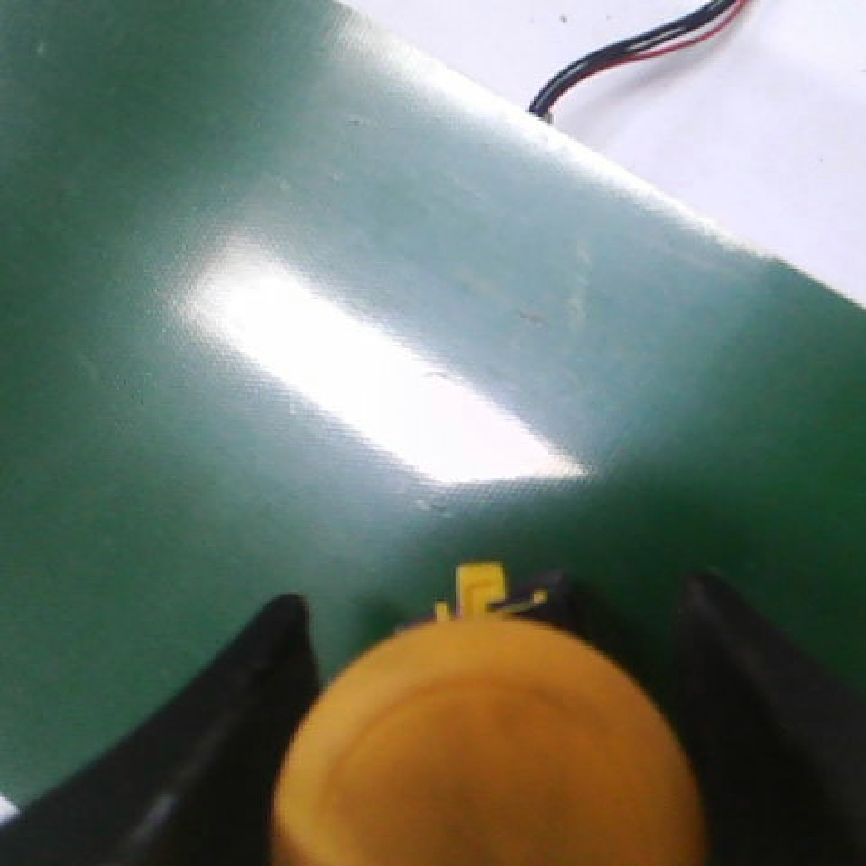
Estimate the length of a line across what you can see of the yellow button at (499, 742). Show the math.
True size ≈ 3.8 cm
Edge pixels: (293, 742), (675, 742)
Size in pixels = 675 - 293 = 382 px
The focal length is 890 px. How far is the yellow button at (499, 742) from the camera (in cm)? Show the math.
Depth = focal length × true size / size in pixels = 890 × 3.8 / 382 = 8.9 cm
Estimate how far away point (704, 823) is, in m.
0.089
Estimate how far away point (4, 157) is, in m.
0.165
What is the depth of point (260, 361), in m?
0.157
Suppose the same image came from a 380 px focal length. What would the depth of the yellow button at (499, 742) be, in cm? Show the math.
Depth = focal length × true size / size in pixels = 380 × 3.8 / 382 = 3.8 cm
